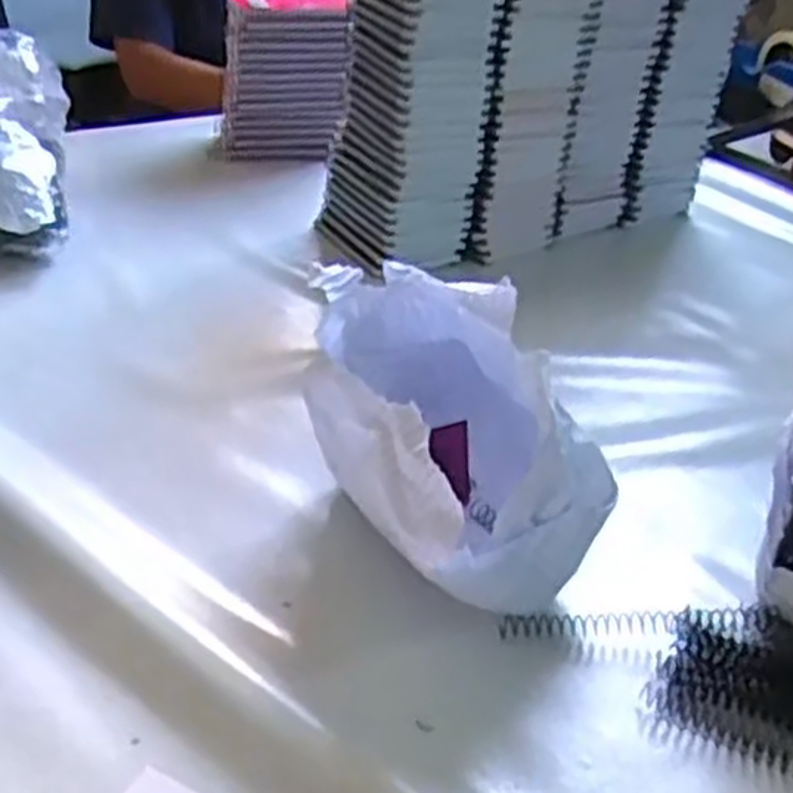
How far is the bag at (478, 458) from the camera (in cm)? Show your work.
Endpoints: (345, 266), (529, 614)
True span ≈ 23.0 cm
Span in pixels = sqrt((529 - 345)^2 + (614 - 266)^2) = 394 px
Focal length ≈ 1030 px
Depth = focal length * true span / span in pixels = 1030 * 23.0 / 394 = 60.1 cm
